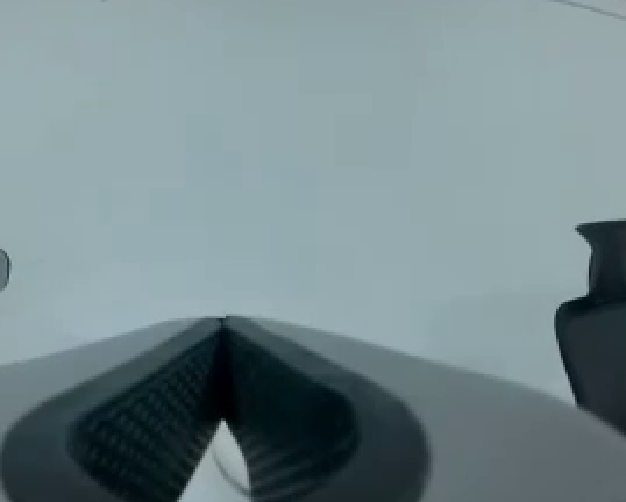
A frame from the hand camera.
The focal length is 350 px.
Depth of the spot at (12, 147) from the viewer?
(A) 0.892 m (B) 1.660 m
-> A
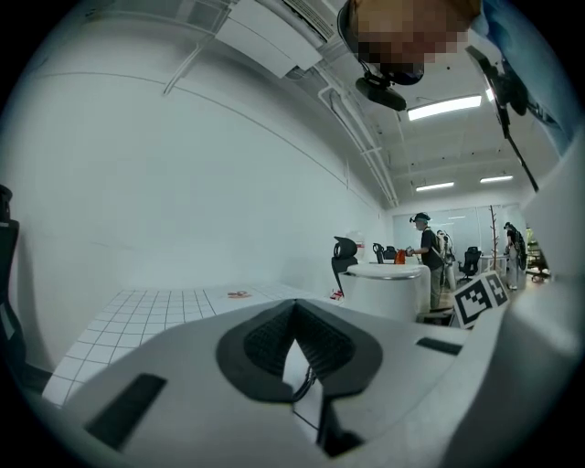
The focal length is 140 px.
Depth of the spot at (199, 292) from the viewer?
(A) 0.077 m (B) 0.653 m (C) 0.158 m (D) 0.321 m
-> B
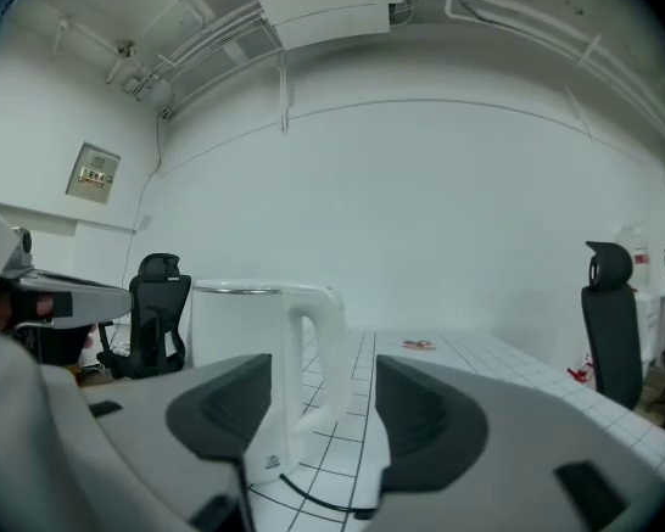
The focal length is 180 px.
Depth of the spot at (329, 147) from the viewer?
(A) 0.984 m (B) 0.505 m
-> A
